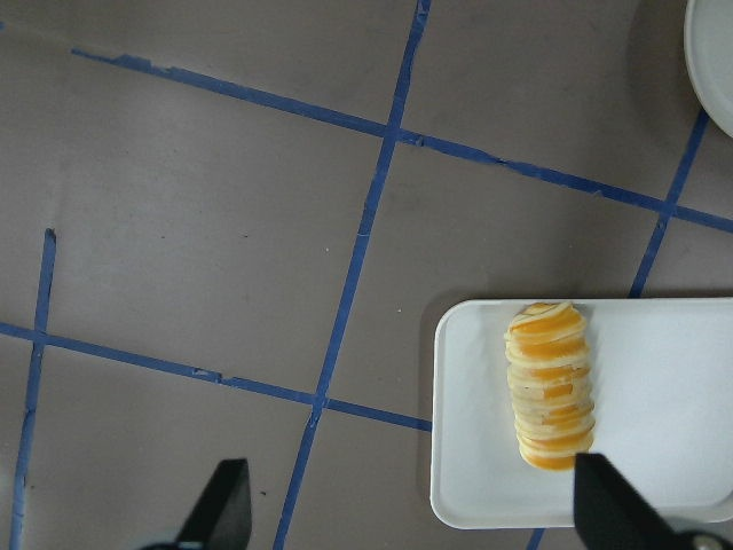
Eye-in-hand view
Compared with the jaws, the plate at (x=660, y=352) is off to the right.
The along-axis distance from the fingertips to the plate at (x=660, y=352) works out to 29.9 centimetres.
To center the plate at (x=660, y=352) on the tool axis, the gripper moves 24.0 centimetres to the right and 4.3 centimetres down.
